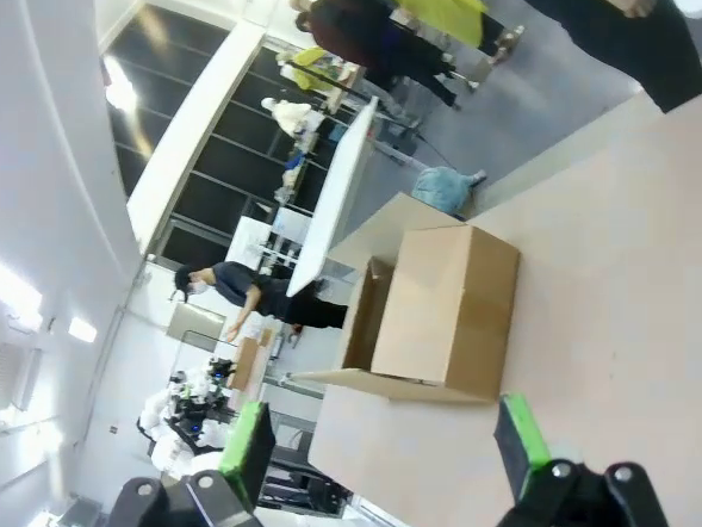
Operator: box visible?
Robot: yes
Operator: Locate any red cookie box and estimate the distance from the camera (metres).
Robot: I don't see any red cookie box in this image.
